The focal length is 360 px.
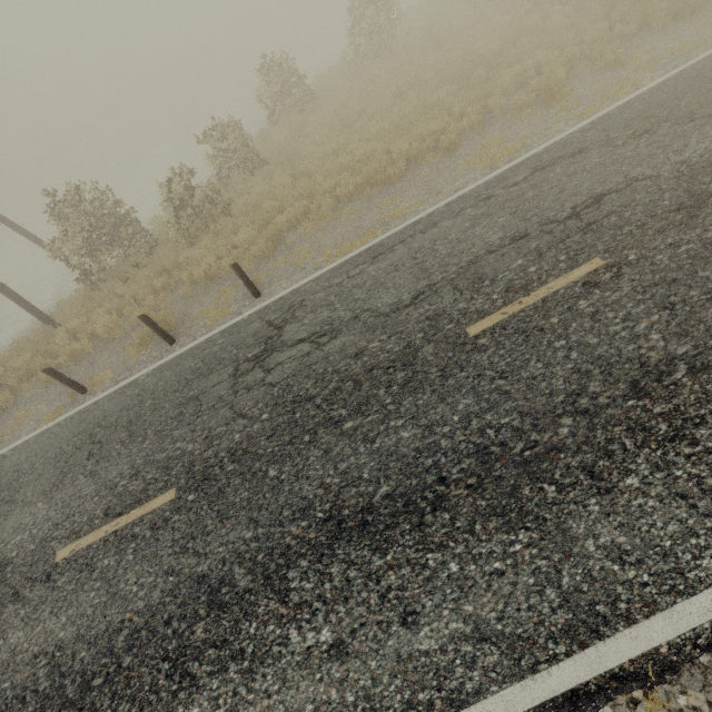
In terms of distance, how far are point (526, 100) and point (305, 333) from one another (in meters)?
8.48

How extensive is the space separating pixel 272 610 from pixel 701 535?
439 cm

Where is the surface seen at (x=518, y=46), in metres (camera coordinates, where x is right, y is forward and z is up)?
(5.18, 11.32, 9.85)

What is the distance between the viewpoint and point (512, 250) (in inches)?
239

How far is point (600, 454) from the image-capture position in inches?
151

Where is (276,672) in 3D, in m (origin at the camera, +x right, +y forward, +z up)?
(-0.84, 3.75, -3.34)

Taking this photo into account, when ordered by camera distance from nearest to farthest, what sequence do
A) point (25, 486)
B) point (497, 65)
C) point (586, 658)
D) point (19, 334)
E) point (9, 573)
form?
point (586, 658) < point (9, 573) < point (25, 486) < point (497, 65) < point (19, 334)

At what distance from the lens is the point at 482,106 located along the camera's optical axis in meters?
9.67

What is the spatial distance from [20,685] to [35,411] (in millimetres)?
6766

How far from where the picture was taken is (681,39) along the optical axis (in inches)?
339

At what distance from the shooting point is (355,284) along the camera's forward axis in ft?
23.6

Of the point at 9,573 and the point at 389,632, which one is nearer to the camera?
the point at 389,632

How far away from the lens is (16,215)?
3281 cm

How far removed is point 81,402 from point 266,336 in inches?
207

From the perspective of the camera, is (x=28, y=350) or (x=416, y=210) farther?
(x=28, y=350)

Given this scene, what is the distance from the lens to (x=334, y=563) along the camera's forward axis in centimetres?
416

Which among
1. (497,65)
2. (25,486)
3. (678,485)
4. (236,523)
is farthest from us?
(497,65)

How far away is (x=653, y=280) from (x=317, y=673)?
621 cm

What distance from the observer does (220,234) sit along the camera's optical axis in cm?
1162

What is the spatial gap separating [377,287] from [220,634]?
5.66 m

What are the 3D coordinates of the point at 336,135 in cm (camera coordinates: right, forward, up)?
(-69, 1262, 783)
